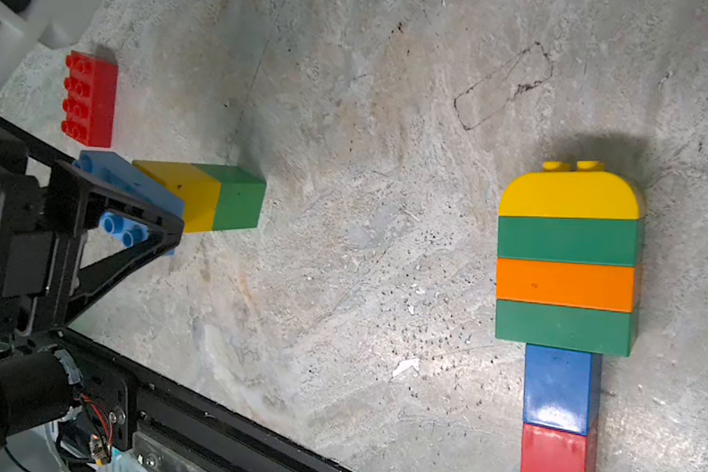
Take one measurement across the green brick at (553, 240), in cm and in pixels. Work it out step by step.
Physical size ~ 6.3 cm
Edge pixels: (498, 239), (639, 243)
Size in the image = sqrt((639 - 498)**2 + (243 - 239)**2) = 141 px
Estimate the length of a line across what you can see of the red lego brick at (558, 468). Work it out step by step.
Physical size ~ 3.6 cm
Edge pixels: (521, 466), (595, 470)
Size in the image = sqrt((595 - 521)**2 + (470 - 466)**2) = 74 px
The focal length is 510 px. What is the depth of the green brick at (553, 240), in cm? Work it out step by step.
Distance = focal length * physical size / size in the image = 510 * 6.3 / 141 = 22.8 cm
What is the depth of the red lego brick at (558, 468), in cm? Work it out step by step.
Distance = focal length * physical size / size in the image = 510 * 3.6 / 74 = 24.8 cm
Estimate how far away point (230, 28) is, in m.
0.35
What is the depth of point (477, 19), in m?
0.27
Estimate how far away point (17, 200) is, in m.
0.19
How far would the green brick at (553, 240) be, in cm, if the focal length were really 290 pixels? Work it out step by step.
Distance = focal length * physical size / size in the image = 290 * 6.3 / 141 = 13.0 cm
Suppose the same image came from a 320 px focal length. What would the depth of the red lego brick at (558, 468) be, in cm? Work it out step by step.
Distance = focal length * physical size / size in the image = 320 * 3.6 / 74 = 15.6 cm
